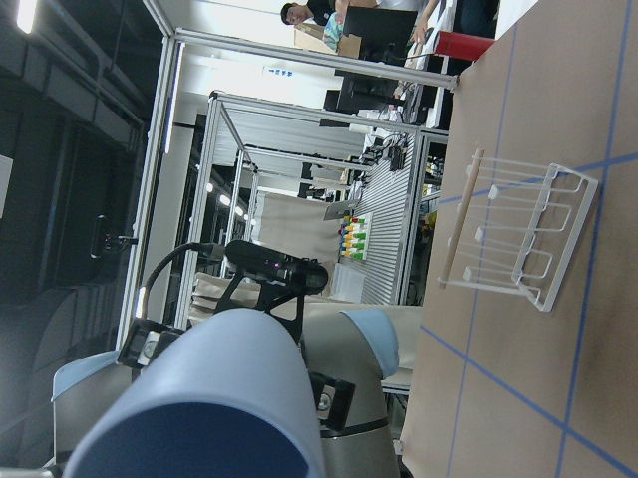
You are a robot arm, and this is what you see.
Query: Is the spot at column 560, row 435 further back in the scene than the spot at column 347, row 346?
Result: Yes
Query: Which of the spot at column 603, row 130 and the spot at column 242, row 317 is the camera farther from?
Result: spot at column 603, row 130
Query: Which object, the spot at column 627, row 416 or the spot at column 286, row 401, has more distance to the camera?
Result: spot at column 627, row 416
